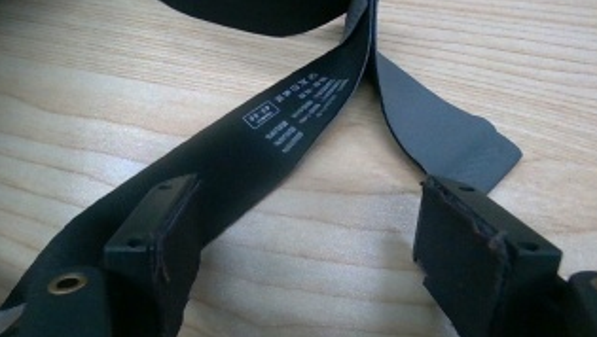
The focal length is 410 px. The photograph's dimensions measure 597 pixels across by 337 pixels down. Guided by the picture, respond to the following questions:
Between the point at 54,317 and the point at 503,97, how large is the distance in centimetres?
14.2

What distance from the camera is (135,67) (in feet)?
0.463

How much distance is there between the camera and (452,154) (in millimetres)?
118

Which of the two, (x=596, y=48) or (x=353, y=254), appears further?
(x=596, y=48)

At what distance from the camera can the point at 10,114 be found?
0.417 ft

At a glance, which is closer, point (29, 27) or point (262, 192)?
point (262, 192)

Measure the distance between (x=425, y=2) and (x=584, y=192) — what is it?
9.0 cm

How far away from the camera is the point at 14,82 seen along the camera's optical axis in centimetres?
13.5

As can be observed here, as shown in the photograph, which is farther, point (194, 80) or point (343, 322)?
point (194, 80)

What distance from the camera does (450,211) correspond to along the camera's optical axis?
81 mm

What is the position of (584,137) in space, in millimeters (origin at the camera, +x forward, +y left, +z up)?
(136, -89, 10)

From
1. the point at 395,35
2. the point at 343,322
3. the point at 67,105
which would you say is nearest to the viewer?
the point at 343,322

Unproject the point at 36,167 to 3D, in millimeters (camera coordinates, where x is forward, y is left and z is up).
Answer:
(117, 78, 0)

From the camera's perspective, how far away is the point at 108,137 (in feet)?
0.409

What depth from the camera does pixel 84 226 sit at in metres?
0.090

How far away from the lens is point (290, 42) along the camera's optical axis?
15.2 cm

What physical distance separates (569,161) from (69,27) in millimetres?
176

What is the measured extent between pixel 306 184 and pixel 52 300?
7.6 centimetres

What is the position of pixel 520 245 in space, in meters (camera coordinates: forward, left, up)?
(0.067, -0.035, -0.012)

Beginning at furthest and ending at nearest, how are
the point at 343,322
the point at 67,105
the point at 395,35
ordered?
the point at 395,35, the point at 67,105, the point at 343,322

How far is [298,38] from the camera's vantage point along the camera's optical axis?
6.03 inches

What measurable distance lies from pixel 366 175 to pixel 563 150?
62 mm

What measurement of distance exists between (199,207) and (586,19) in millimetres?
165
